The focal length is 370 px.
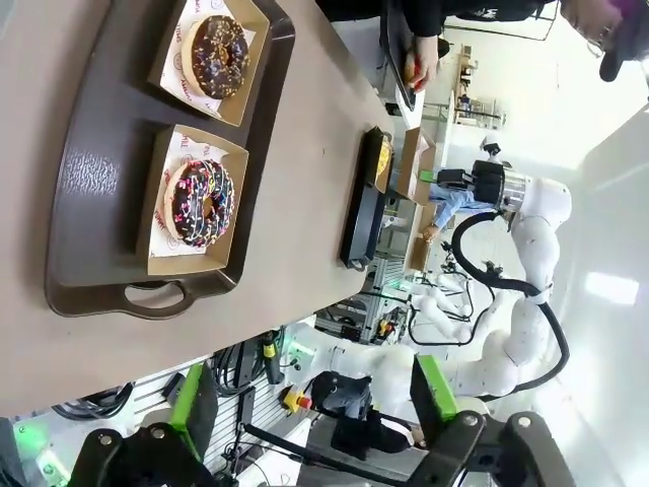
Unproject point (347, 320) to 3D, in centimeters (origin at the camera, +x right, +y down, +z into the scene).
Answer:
(17.9, 54.9, 277.0)

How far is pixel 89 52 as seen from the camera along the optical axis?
23.0cm

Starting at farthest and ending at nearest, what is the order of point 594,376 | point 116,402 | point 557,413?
point 557,413
point 594,376
point 116,402

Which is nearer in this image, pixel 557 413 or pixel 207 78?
pixel 207 78

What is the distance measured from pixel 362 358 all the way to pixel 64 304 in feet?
3.14

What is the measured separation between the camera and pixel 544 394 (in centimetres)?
335.2

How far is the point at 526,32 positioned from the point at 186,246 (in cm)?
511.7

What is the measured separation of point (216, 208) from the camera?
0.38 metres

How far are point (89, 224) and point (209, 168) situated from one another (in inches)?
5.33

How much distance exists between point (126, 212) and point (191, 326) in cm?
19.0

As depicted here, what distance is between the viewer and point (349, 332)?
107.48 inches

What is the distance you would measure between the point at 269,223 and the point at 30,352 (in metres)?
0.41

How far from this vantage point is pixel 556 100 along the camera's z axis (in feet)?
11.46

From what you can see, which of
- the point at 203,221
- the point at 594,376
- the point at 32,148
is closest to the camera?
the point at 32,148

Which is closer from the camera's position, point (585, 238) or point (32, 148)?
point (32, 148)

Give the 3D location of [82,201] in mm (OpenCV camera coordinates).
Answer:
(-208, -40, 268)

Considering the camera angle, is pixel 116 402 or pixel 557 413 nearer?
pixel 116 402

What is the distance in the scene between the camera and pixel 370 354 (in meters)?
1.11

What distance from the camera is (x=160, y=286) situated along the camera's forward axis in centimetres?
37.8

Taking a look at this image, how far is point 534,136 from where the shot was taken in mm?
3736

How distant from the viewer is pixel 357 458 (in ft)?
9.79

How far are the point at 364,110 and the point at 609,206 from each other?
3.19 meters

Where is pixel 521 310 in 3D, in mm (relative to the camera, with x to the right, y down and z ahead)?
(455, 144, 754)
